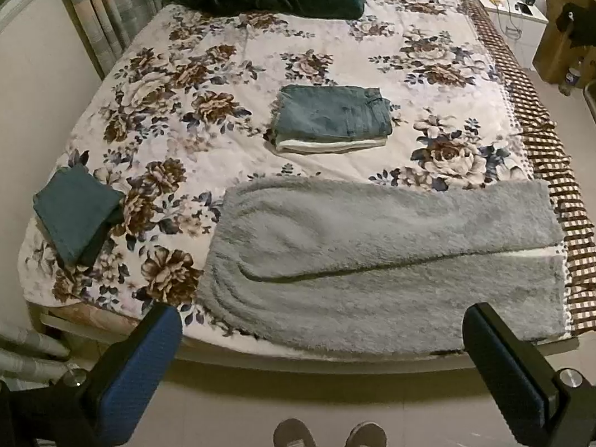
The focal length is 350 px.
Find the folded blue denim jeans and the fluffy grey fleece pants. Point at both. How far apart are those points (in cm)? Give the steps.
Folded blue denim jeans: pixel (334, 112), depth ≈ 74.1 cm
Fluffy grey fleece pants: pixel (384, 255), depth ≈ 59.3 cm
Offset across the image ≈ 30.2 cm
Depth offset = 74.1 − 59.3 = 14.8 cm
Distance = √(offset across the image² + depth offset²) = √(30.2² + 14.8²) = 33.6 cm
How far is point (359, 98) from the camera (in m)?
0.76
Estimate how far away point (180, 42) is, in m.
1.00
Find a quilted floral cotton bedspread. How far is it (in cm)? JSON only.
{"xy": [182, 93], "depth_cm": 85.4}
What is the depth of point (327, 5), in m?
1.04
